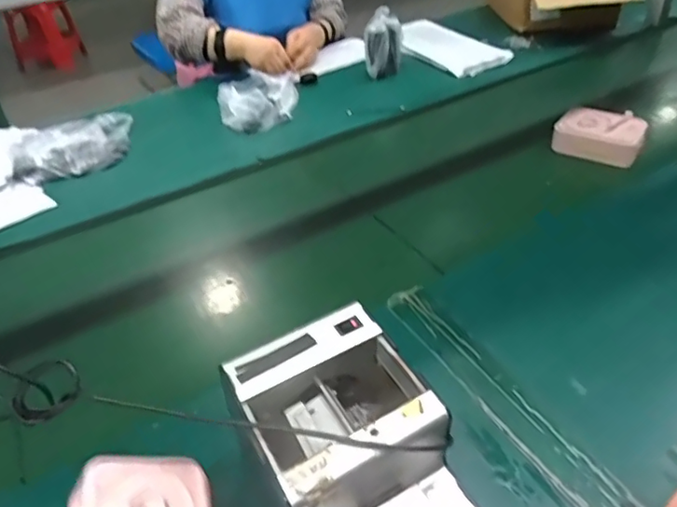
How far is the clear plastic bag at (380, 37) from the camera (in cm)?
123.3
